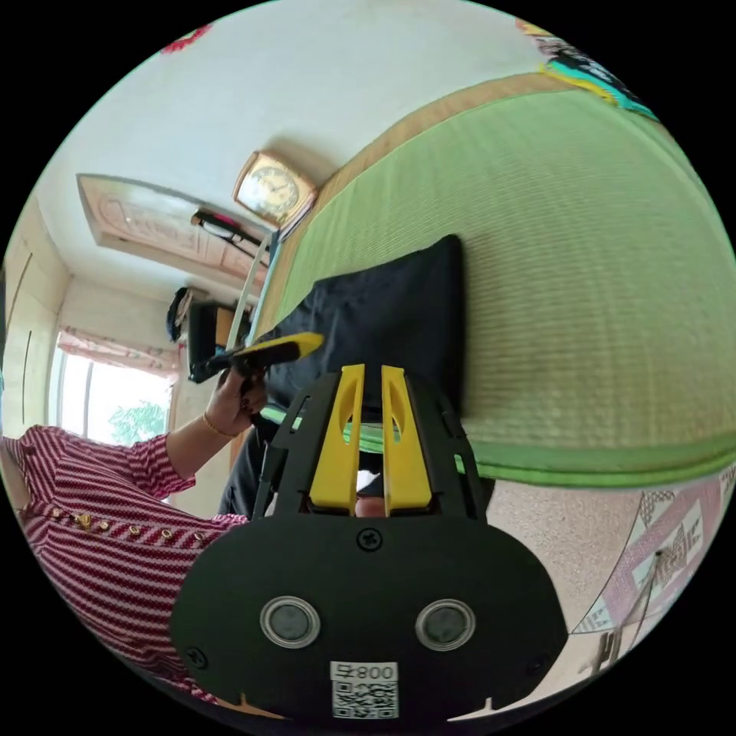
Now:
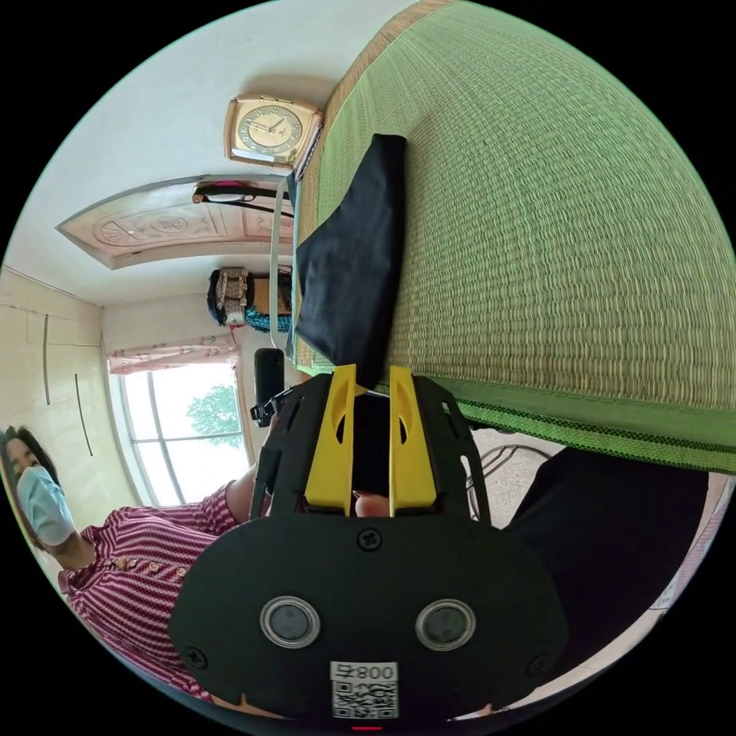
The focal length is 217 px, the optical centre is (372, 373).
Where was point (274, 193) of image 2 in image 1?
[258, 243]
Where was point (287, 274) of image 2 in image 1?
[249, 313]
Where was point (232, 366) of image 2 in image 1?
[170, 384]
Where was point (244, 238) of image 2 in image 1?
[218, 267]
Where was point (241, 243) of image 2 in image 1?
[214, 270]
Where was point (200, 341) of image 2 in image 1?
[147, 349]
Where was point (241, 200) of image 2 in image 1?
[229, 237]
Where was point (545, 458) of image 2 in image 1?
hidden
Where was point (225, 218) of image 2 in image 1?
[210, 245]
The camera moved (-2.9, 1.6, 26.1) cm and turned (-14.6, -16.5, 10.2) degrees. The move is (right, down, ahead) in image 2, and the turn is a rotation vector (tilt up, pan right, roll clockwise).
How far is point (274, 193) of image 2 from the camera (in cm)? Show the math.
In image 1: (258, 243)
Lens distortion: too large to triangulate
Depth by eye ≈ 120.6 cm
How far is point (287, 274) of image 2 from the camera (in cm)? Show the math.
In image 1: (249, 313)
Lens distortion: too large to triangulate
Depth by eye ≈ 273.4 cm
